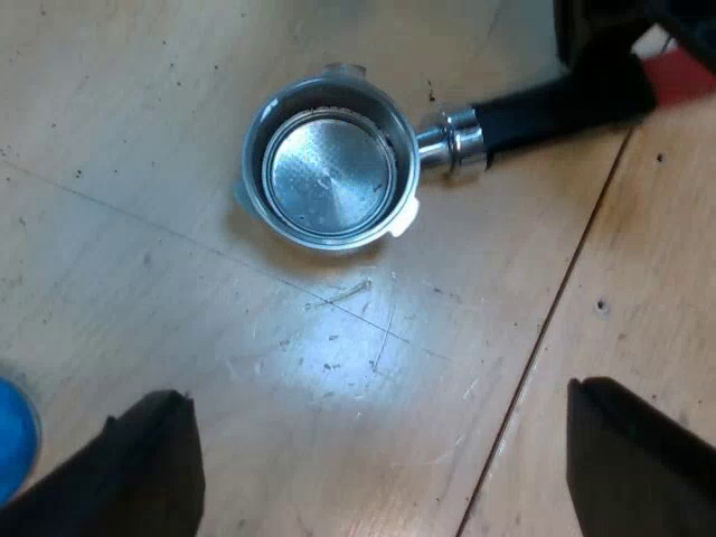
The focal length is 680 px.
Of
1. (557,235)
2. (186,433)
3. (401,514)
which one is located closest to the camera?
(186,433)

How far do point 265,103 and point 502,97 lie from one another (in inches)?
3.79

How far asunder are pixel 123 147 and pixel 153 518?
0.186m

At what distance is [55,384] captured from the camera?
0.236 metres

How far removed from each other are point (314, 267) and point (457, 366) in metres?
0.066

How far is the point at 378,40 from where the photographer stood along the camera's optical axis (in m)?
0.274

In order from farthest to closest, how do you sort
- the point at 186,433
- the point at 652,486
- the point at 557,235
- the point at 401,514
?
the point at 557,235 → the point at 401,514 → the point at 186,433 → the point at 652,486

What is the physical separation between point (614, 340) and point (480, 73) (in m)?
0.121

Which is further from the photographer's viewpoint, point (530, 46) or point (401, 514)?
point (530, 46)

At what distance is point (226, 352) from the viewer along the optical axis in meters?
0.246

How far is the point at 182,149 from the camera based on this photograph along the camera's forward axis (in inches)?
10.05

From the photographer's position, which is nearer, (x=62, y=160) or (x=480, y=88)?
(x=62, y=160)

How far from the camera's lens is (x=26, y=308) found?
23.8 cm

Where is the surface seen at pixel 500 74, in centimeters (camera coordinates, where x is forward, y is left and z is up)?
(28.0, -5.5, 8.7)

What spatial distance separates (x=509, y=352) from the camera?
0.263 metres

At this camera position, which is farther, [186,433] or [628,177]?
[628,177]

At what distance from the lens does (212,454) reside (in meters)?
0.240

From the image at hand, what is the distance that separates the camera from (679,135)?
0.289 m

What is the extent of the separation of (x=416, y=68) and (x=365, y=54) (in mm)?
22

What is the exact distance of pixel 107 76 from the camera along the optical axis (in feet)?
0.838

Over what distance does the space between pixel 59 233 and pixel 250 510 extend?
0.119 meters

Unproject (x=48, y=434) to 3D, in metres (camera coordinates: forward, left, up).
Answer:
(0.233, 0.108, -0.051)

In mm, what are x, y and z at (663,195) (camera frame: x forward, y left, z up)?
(284, -123, 37)
